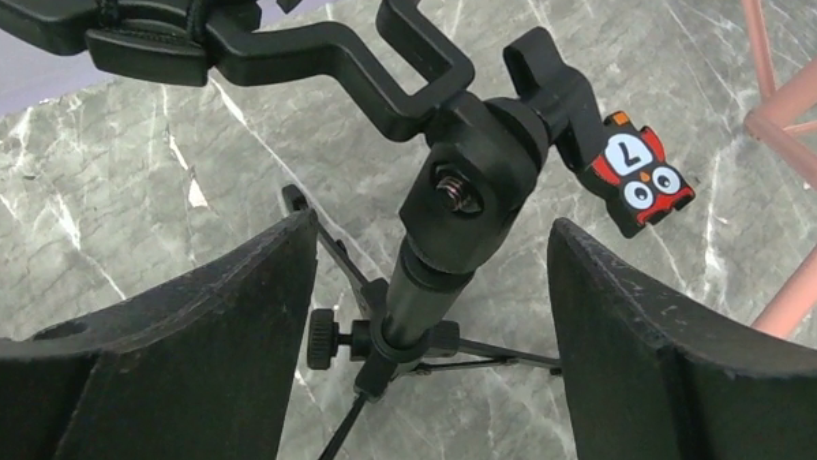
claw tip to the red tag seen at (636, 175) distance	227 mm
